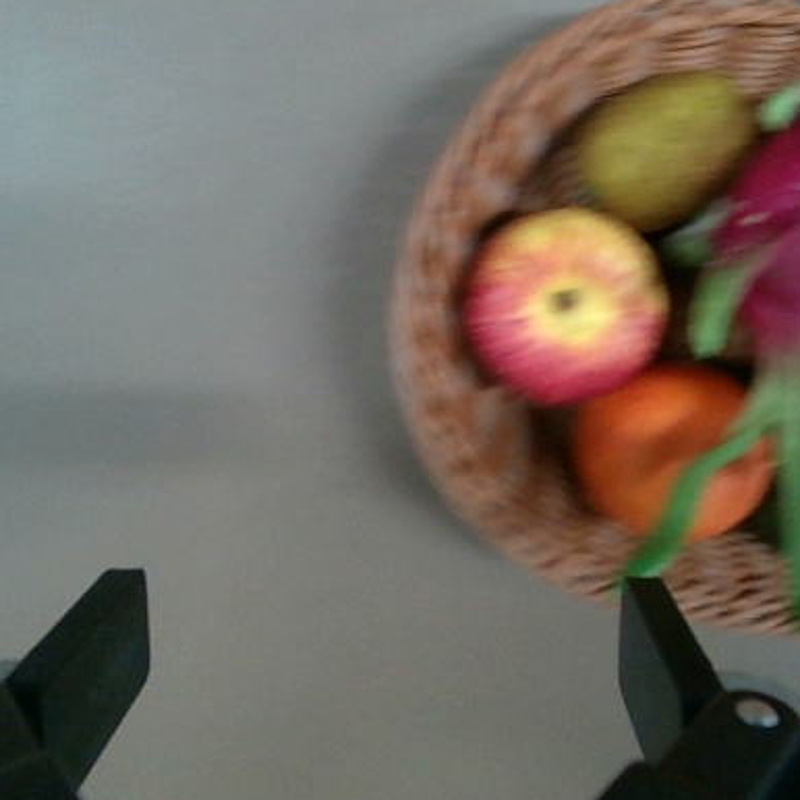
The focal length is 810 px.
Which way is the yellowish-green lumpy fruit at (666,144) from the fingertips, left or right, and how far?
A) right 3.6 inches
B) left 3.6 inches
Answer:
A
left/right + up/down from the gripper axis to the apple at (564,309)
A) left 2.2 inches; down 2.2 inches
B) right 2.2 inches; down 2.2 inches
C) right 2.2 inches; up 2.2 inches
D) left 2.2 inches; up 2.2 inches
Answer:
C
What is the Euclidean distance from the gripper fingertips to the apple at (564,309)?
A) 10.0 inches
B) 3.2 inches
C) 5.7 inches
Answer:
C
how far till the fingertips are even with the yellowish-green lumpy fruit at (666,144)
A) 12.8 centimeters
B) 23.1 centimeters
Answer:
A
